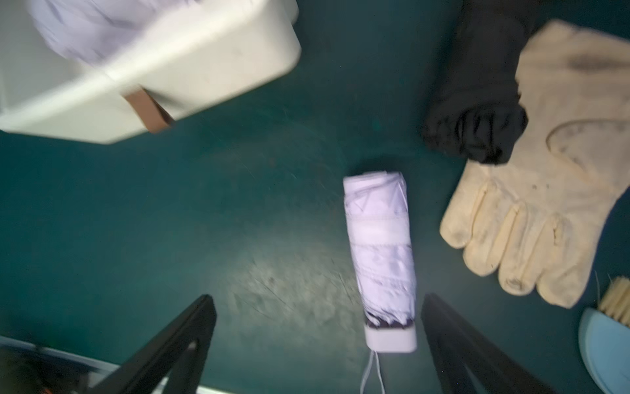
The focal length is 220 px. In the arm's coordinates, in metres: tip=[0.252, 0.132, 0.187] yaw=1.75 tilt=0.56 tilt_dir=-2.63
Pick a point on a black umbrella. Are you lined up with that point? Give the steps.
Black umbrella: pixel (477, 102)
Going straight down, the gripper lands at: (348, 241)
Offset right in the image ≈ 0.123 m
Offset up in the image ≈ 0.133 m
Image right, in the arm's axes = (cos(yaw), sin(yaw)) = (cos(1.75), sin(1.75)) = (-0.178, 0.984)
Image up, in the arm's axes = (-sin(yaw), cos(yaw)) = (-0.984, -0.178)
Move = offset right · image right + offset up · image up = 0.123 · (-0.178, 0.984) + 0.133 · (-0.984, -0.178) = (-0.153, 0.097) m
Goal = tip + move = (0.252, 0.132) + (-0.153, 0.097) = (0.099, 0.229) m
Distance to move = √((-0.153)² + 0.097²) = 0.181 m
Lined up (within 0.02 m)? 0.181 ≥ 0.02, so no
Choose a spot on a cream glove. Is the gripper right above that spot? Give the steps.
Cream glove: pixel (546, 204)
Going straight down, the gripper lands at: (348, 241)
Offset right in the image ≈ 0.202 m
Offset up in the image ≈ 0.044 m
Image right, in the arm's axes = (cos(yaw), sin(yaw)) = (cos(1.75), sin(1.75)) = (-0.178, 0.984)
Image up, in the arm's axes = (-sin(yaw), cos(yaw)) = (-0.984, -0.178)
Move = offset right · image right + offset up · image up = 0.202 · (-0.178, 0.984) + 0.044 · (-0.984, -0.178) = (-0.079, 0.191) m
Goal = tip + move = (0.252, 0.132) + (-0.079, 0.191) = (0.173, 0.323) m
Distance to move = √((-0.079)² + 0.191²) = 0.207 m
Lined up (within 0.02 m)? 0.207 ≥ 0.02, so no
